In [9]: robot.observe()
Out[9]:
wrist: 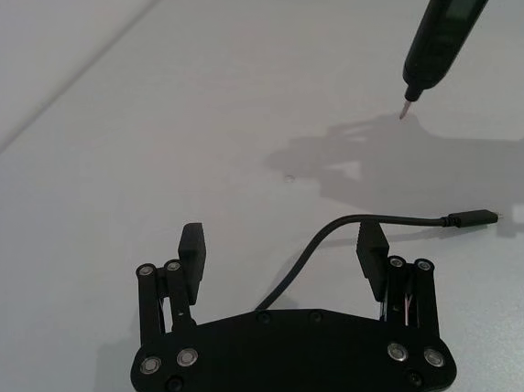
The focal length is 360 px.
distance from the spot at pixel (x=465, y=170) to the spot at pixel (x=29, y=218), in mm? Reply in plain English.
Roughly 325 millimeters.
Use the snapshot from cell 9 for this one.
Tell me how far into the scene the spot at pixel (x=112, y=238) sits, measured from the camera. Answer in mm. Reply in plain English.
258 millimeters.
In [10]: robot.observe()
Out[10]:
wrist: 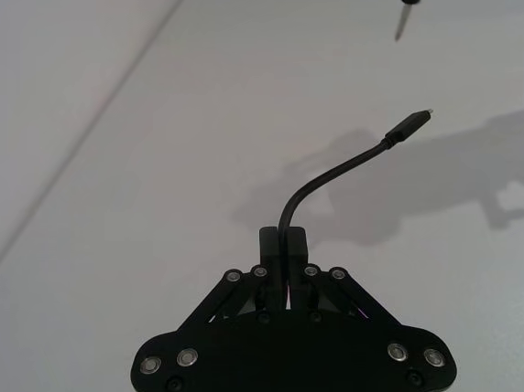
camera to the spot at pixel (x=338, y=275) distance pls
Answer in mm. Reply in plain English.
Its depth is about 149 millimeters.
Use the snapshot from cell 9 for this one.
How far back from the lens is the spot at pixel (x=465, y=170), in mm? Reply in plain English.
It's 250 millimeters away.
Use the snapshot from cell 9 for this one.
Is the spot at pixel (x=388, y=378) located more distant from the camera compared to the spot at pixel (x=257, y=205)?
no
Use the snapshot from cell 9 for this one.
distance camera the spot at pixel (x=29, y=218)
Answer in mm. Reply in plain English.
The camera is 278 millimeters from the spot at pixel (x=29, y=218).
